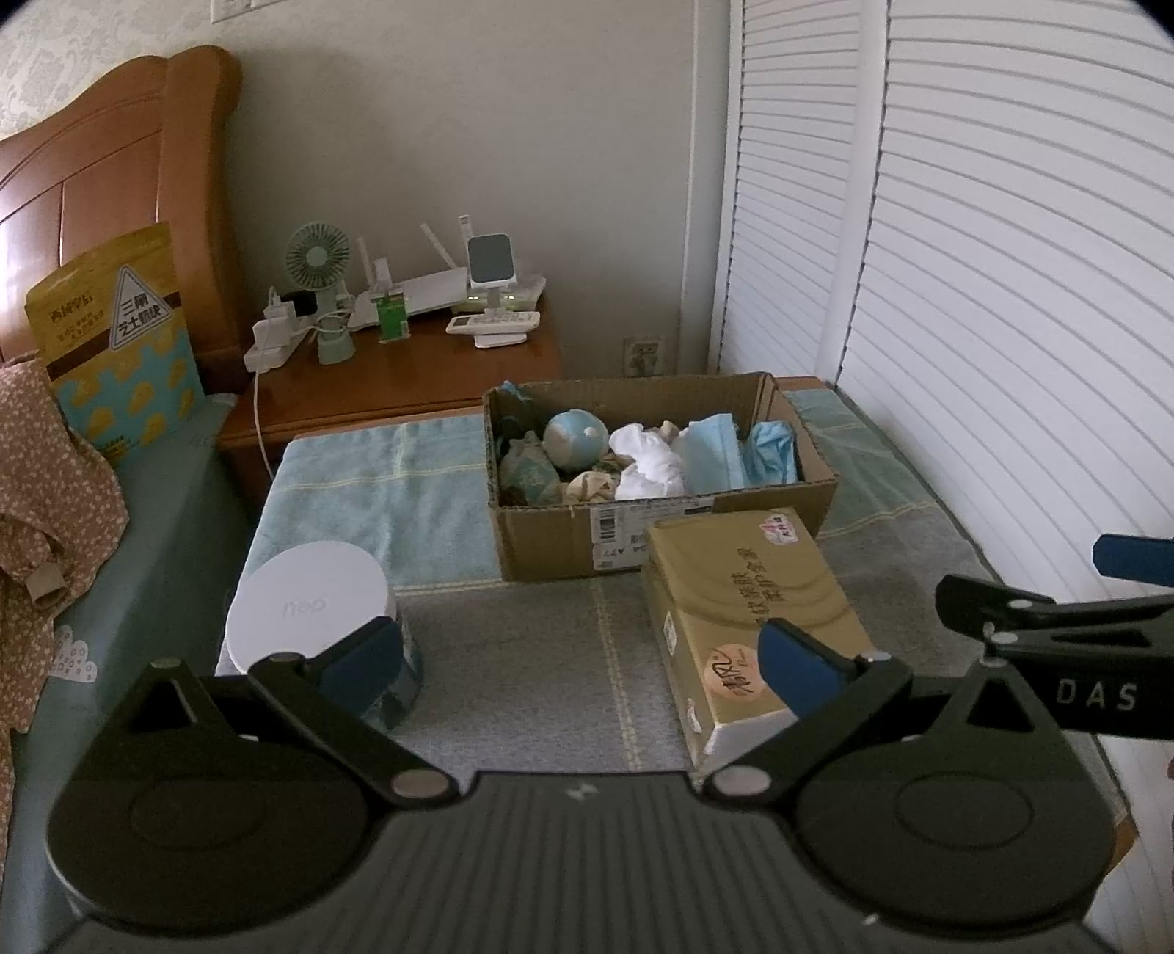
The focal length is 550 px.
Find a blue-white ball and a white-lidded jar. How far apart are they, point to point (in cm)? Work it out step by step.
Blue-white ball: pixel (577, 437), depth ~ 38.9 cm
White-lidded jar: pixel (316, 617), depth ~ 24.9 cm
Difference in the image plane ~ 16.6 cm
Depth difference = 38.9 - 24.9 = 14.0 cm
Total distance = sqrt(difference in the image plane**2 + depth difference**2) = sqrt(16.6**2 + 14.0**2) = 21.7 cm
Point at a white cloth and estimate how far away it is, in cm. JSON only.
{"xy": [650, 463], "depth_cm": 34.0}
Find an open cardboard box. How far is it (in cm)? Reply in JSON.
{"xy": [557, 539], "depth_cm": 32.7}
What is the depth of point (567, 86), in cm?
73.3
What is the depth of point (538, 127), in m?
0.776
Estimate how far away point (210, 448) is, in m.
0.624
